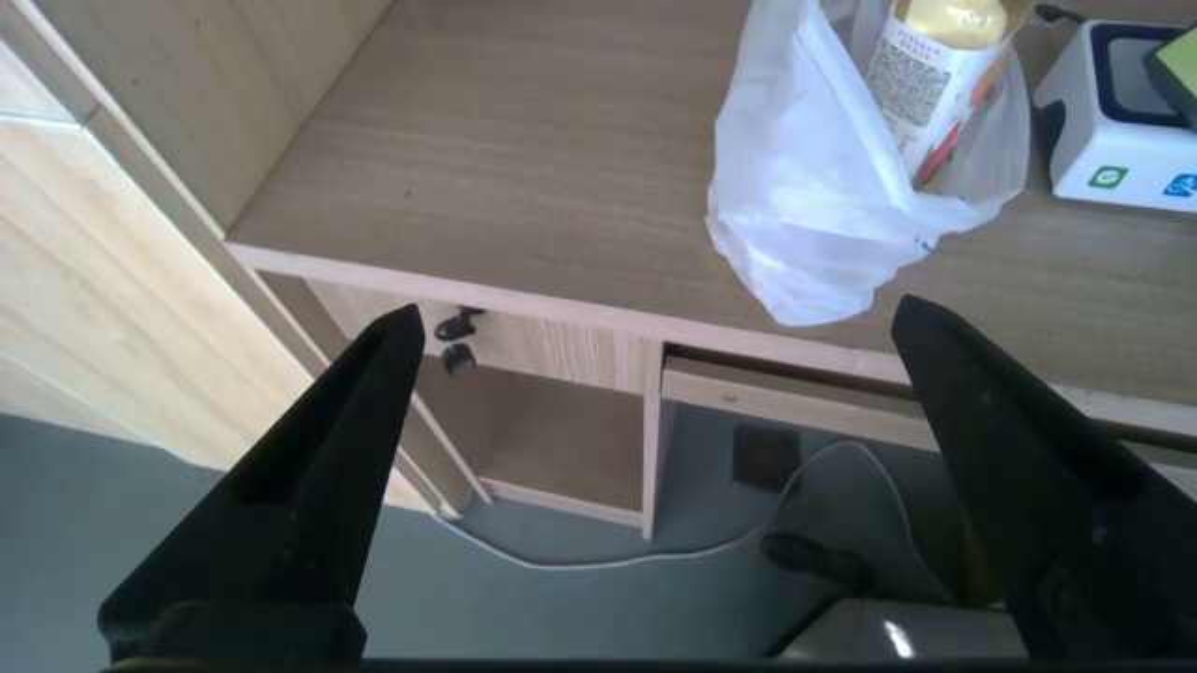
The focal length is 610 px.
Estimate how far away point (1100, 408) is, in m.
0.358
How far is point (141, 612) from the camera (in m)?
0.065
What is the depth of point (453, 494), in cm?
98.4
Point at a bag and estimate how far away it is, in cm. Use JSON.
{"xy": [820, 217], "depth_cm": 30.9}
